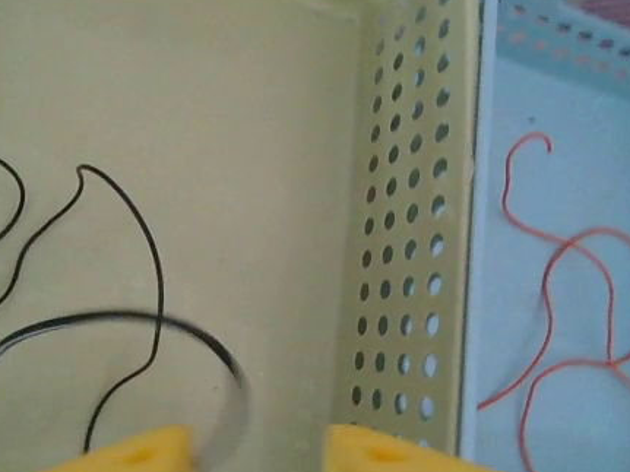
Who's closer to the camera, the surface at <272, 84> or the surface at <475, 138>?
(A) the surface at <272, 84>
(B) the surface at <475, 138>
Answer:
(B)
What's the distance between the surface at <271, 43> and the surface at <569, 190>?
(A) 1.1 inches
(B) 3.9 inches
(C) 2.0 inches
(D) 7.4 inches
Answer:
(D)
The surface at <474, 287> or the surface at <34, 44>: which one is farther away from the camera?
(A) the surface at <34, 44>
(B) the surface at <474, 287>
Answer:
(A)
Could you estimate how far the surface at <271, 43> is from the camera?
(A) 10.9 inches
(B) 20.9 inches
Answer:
(A)
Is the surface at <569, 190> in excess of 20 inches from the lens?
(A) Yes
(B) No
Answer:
(B)
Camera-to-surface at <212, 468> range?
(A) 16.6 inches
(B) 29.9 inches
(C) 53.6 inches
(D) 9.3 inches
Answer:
(D)
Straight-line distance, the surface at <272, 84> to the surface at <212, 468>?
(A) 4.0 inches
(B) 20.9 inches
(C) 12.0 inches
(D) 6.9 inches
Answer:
(D)
